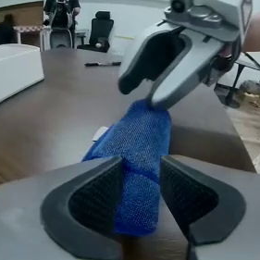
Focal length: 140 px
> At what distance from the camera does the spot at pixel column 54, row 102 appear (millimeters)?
266
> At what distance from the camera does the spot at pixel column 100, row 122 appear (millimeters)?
238
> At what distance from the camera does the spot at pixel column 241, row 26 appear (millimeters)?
94
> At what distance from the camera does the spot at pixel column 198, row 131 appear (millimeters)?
243
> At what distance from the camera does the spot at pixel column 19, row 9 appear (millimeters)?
2181
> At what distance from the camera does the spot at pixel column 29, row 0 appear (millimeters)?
1993
